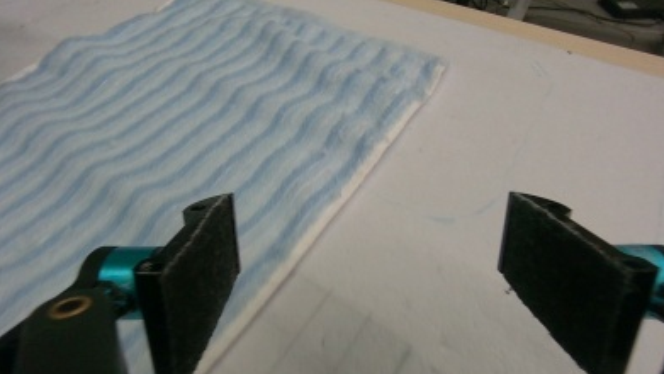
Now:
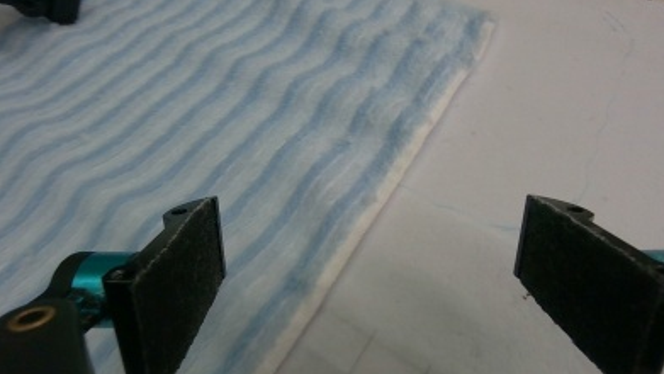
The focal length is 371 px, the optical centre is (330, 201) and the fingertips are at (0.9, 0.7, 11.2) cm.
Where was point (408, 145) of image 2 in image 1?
[369, 157]
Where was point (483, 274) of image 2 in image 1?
[418, 251]
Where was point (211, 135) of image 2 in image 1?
[215, 145]
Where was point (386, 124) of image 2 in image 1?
[353, 141]
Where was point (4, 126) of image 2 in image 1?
[48, 133]
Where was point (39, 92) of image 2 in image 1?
[75, 108]
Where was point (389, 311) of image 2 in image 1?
[344, 275]
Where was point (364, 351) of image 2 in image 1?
[323, 302]
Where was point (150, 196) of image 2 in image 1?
[164, 189]
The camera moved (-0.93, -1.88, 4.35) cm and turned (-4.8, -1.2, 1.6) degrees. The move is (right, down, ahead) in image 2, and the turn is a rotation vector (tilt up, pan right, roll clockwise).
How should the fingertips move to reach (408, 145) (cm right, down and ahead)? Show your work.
Match in image 1: (369, 157)
Lens distortion: small
With the camera's turn undone = (369, 157) rotated by (4.8, 1.2, -1.6) degrees = (376, 124)
Parallax in x = 376 - 408 = -32 px
Pixels from centre = 376 - 330 = 46 px
Depth = (focal length * move right - pixels from centre * move ahead) / parallax = (371 * (-0.93) - 46 * 4.35) / (-32) = (-345.03 - 200.1) / (-32) = -545.13 / (-32) = 17.0 cm
Right of the camera = (x - centre x) * depth / focal length = (408 - 330) * 17.0 / 371 = 3.6 cm
Down from the camera = (y - centre y) * depth / focal length = (145 - 201) * 17.0 / 371 = -2.6 cm
Offset = (right, down, depth) - fingertips = (3.6, -2.6, 17.0) - (0.9, 0.7, 11.2) = (2.7, -3.3, 5.8) cm
Would the fingertips close on that exact spot? no
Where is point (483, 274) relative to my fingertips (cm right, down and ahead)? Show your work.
Match in image 1: (418, 251)
Lens distortion: small
With the camera's turn undone = (418, 251) rotated by (4.8, 1.2, -1.6) degrees = (426, 217)
Parallax in x = 426 - 483 = -57 px
Pixels from centre = 426 - 330 = 96 px
Depth = (focal length * move right - pixels from centre * move ahead) / parallax = (371 * (-0.93) - 96 * 4.35) / (-57) = (-345.03 - 417.6) / (-57) = -762.63 / (-57) = 13.4 cm
Right of the camera = (x - centre x) * depth / focal length = (483 - 330) * 13.4 / 371 = 5.5 cm
Down from the camera = (y - centre y) * depth / focal length = (274 - 201) * 13.4 / 371 = 2.6 cm
Offset = (right, down, depth) - fingertips = (5.5, 2.6, 13.4) - (0.9, 0.7, 11.2) = (4.6, 1.9, 2.2) cm
Would the fingertips close on that exact spot? no
